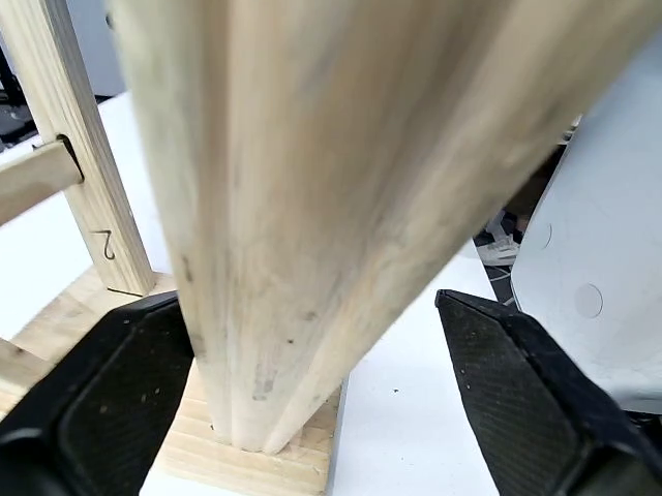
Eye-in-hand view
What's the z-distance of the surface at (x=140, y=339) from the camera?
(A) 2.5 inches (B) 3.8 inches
A
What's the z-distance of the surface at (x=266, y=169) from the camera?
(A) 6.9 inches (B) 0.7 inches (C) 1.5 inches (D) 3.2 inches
C
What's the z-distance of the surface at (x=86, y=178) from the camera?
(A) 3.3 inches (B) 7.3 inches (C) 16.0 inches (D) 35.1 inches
B
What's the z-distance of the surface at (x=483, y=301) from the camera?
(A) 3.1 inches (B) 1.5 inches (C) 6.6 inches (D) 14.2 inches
A
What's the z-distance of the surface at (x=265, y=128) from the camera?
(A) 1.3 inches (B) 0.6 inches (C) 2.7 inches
A
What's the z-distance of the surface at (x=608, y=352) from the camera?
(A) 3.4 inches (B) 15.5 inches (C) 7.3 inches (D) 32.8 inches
C
